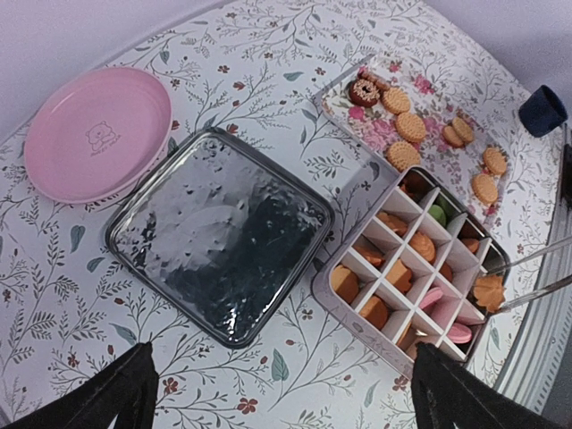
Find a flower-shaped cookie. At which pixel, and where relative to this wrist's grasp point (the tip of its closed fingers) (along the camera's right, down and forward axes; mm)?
(489, 291), offset (215, 33, 168)

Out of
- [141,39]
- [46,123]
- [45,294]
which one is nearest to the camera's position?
[45,294]

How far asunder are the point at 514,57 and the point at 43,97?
3.232 feet

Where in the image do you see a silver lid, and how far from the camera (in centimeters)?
(219, 236), 30.4 centimeters

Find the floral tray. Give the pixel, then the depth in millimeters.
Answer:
[344,106], 397 millimeters

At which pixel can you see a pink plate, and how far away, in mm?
(99, 134), 320 mm

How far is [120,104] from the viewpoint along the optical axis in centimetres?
33.8

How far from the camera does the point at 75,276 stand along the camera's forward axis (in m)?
0.263

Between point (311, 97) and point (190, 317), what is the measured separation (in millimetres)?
313

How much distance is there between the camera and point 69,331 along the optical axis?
241 millimetres

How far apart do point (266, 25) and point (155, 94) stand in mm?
236

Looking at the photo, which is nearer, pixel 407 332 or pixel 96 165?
pixel 407 332

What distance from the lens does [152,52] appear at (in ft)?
1.274

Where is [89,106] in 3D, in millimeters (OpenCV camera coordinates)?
(-254, -136, 329)

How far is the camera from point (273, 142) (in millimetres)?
359

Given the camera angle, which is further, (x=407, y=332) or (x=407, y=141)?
(x=407, y=141)

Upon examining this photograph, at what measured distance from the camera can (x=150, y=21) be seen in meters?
0.394

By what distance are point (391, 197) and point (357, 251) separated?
2.82 inches

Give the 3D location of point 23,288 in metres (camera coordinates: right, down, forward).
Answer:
(-0.286, 0.086, 0.244)

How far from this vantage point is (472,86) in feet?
1.621

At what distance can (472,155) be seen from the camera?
1.351ft

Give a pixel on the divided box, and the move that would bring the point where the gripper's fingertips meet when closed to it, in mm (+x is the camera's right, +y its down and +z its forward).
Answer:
(357, 326), offset (69, 56, 169)
